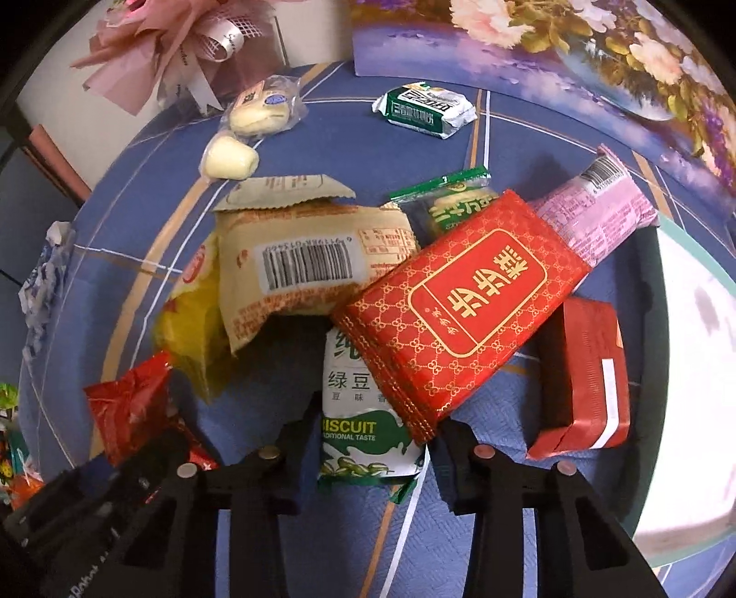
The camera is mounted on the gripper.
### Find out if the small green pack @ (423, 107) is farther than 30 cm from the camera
No

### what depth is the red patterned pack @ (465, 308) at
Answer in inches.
4.0 in

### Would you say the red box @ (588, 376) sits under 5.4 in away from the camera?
Yes

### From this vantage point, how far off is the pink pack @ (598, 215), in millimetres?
108 mm

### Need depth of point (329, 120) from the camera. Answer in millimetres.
210 mm

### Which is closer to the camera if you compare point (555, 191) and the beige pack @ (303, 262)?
The beige pack @ (303, 262)

